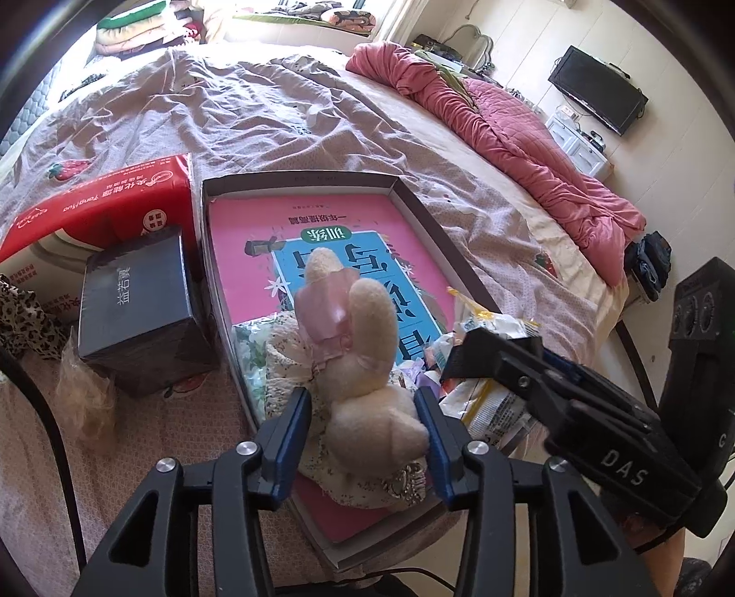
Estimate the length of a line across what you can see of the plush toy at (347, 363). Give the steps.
Actual span ≈ 3.1 cm
Edge pixels: (318, 371), (396, 350)
Span in the image = √((396 - 318)² + (371 - 350)²) = 81 px
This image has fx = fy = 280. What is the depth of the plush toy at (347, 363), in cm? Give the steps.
Depth = focal length · actual span / span in the image = 280 · 3.1 / 81 = 10.7 cm
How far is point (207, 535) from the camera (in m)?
0.111
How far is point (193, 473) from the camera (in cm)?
6.5
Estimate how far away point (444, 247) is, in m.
0.279
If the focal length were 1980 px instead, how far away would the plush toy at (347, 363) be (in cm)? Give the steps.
Depth = focal length · actual span / span in the image = 1980 · 3.1 / 81 = 75.8 cm
